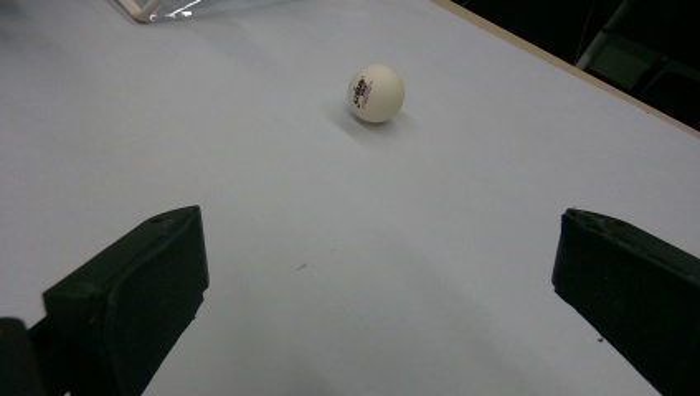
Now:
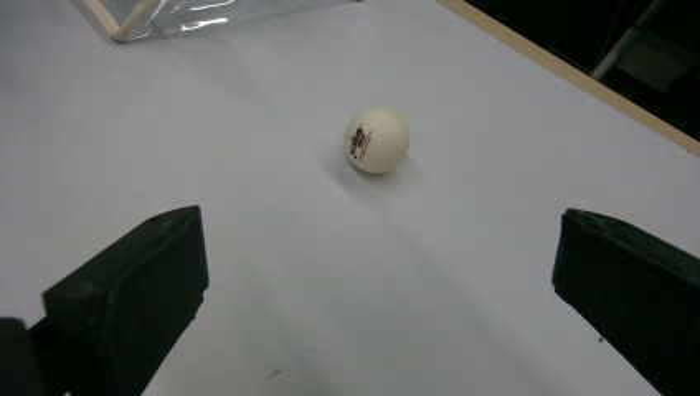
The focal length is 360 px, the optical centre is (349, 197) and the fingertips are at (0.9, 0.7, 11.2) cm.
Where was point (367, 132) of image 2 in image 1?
[368, 82]
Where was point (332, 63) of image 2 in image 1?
[331, 40]
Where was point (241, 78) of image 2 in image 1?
[253, 51]
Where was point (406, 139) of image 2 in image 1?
[401, 91]
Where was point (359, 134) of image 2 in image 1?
[361, 84]
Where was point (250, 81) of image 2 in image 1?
[261, 54]
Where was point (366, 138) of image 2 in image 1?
[367, 88]
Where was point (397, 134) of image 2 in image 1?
[393, 86]
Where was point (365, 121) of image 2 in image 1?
[366, 73]
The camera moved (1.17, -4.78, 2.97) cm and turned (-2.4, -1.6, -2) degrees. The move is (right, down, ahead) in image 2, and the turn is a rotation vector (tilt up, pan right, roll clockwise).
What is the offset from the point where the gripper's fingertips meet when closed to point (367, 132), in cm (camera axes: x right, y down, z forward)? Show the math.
Same point in image 1: (368, 82)
Lens distortion: small
Corrected for the turn = (368, 82) rotated by (2.4, 1.6, 2) degrees = (383, 66)
Shift in y = 66 - 132 = -66 px
Pixels from centre = 66 - 197 = -131 px
Depth = (focal length * move down - pixels from centre * move ahead) / shift = (360 * (-4.78) - (-131) * 2.97) / (-66) = (-1720.8 - (-389.07)) / (-66) = -1331.73 / (-66) = 20.2 cm
Right of the camera = (x - centre x) * depth / focal length = (367 - 349) * 20.2 / 360 = 1.0 cm
Down from the camera = (y - centre y) * depth / focal length = (132 - 197) * 20.2 / 360 = -3.6 cm
From the fingertips = (right, down, depth) - fingertips = (1.0, -3.6, 20.2) - (0.9, 0.7, 11.2) = (0.1, -4.3, 9.0) cm
Between the fingers? no
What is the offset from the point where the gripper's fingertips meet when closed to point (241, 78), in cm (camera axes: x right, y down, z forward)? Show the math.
Same point in image 1: (253, 51)
Lens distortion: small
Corrected for the turn = (253, 51) rotated by (2.4, 1.6, 2) degrees = (268, 31)
Shift in y = 31 - 78 = -47 px
Pixels from centre = 31 - 197 = -166 px
Depth = (focal length * move down - pixels from centre * move ahead) / shift = (360 * (-4.78) - (-166) * 2.97) / (-47) = (-1720.8 - (-493.02)) / (-47) = -1227.78 / (-47) = 26.1 cm
Right of the camera = (x - centre x) * depth / focal length = (241 - 349) * 26.1 / 360 = -7.8 cm
Down from the camera = (y - centre y) * depth / focal length = (78 - 197) * 26.1 / 360 = -8.6 cm
From the fingertips = (right, down, depth) - fingertips = (-7.8, -8.6, 26.1) - (0.9, 0.7, 11.2) = (-8.7, -9.3, 14.9) cm
Between the fingers? no
